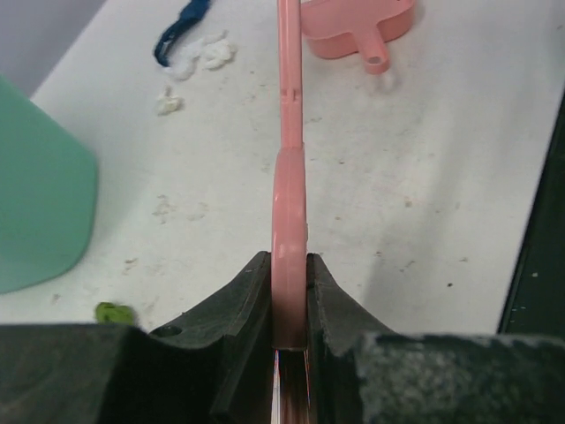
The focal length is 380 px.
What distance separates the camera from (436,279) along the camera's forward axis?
312 millimetres

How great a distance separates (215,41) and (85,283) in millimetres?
349

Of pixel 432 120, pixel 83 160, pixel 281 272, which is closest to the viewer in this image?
pixel 281 272

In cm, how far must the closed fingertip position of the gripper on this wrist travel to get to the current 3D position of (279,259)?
4.0

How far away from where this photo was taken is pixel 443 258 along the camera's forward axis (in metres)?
0.317

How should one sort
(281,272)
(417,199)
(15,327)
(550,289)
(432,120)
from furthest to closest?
(432,120), (417,199), (550,289), (281,272), (15,327)

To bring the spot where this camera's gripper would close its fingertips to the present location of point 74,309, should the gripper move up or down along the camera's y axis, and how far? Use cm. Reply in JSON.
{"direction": "down", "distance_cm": 8.6}

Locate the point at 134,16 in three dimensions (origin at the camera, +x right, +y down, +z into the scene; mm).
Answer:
(-235, -313, 623)

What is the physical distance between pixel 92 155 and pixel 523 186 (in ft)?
1.608

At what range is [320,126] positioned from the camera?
16.39 inches

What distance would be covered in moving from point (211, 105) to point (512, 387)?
1.601 ft

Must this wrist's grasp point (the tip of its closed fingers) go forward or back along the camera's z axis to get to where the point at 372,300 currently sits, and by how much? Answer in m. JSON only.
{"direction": "forward", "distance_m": 0.173}

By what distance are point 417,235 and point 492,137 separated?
12.1 cm

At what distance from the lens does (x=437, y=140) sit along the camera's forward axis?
1.196ft

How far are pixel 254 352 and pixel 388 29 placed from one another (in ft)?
1.396

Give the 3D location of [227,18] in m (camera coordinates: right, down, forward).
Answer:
(-0.077, -0.274, 0.548)

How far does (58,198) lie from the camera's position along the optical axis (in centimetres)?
41.4

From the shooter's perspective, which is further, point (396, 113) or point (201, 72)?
point (201, 72)

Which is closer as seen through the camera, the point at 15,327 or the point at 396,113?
the point at 15,327

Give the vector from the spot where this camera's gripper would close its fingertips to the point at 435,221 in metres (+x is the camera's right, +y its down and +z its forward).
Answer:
(0.133, -0.011, 0.183)

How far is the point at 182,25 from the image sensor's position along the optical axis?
1.823ft

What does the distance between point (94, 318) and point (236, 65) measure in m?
0.343

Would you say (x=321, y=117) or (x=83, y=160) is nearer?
(x=321, y=117)

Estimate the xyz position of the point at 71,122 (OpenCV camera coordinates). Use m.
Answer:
(-0.298, -0.127, 0.557)

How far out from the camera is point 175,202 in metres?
0.435

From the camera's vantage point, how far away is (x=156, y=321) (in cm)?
38.0

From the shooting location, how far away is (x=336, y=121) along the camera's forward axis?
0.412 m
